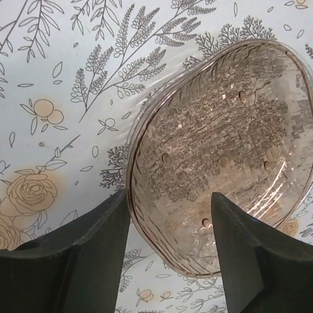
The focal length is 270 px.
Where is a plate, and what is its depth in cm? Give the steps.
Position in the image: (233, 134)
Edge pixels: (135, 225), (309, 85)
Span in the image = sqrt((309 - 135)^2 + (225 - 85)^2) = 223 px
Physical span: about 16.0 cm
Distance from the camera = focal length * physical span / span in the image = 270 * 16.0 / 223 = 19.4 cm
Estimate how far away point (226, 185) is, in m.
0.20
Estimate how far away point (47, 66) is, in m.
0.14
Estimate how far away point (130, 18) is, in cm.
14.4
